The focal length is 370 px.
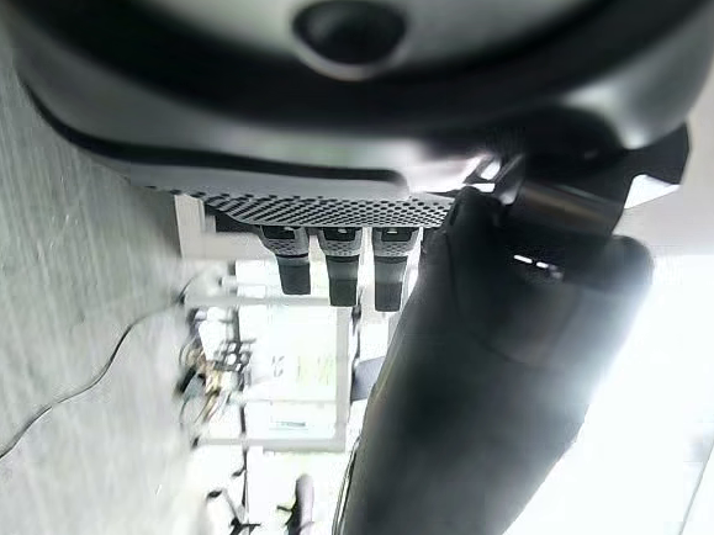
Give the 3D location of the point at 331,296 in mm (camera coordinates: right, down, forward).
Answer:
(-12, 14, 174)

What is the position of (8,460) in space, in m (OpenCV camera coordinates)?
(-0.759, 0.422, 0.851)

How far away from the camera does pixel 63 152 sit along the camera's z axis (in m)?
0.968

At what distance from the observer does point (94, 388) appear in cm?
110.2

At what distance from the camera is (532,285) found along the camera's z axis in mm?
61

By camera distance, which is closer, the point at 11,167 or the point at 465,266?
the point at 465,266

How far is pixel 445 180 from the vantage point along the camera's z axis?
0.216 feet

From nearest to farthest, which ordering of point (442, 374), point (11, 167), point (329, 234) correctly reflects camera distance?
point (442, 374)
point (329, 234)
point (11, 167)

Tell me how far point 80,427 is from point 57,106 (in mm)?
1300

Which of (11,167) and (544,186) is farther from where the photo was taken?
(11,167)

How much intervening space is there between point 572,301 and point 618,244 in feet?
0.041

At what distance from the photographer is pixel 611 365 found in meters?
0.062

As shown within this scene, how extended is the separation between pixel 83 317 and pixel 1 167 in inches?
16.05

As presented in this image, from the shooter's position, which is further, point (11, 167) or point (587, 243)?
point (11, 167)

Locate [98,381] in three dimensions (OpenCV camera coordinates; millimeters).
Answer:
(-730, 325, 1112)

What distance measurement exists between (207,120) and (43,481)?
127.7 centimetres

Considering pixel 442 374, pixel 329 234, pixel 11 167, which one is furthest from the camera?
pixel 11 167

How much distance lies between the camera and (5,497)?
0.845m

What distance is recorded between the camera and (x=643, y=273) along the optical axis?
0.190 feet

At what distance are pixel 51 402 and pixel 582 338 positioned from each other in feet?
4.048

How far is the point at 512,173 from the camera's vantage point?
0.062 meters

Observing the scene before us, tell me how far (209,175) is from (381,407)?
0.059 meters

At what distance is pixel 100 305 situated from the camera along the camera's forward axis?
111.1 centimetres
